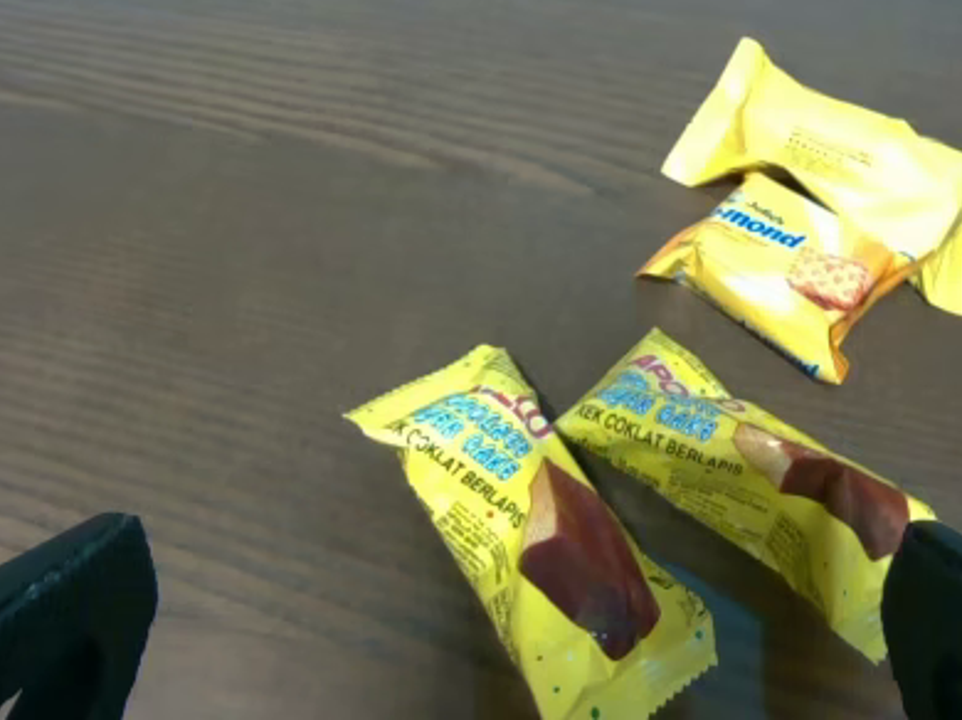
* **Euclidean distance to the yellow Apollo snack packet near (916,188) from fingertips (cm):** 24.1
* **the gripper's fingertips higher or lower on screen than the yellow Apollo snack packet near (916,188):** lower
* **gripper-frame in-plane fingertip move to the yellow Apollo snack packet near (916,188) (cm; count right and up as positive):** 14.1, -2.3
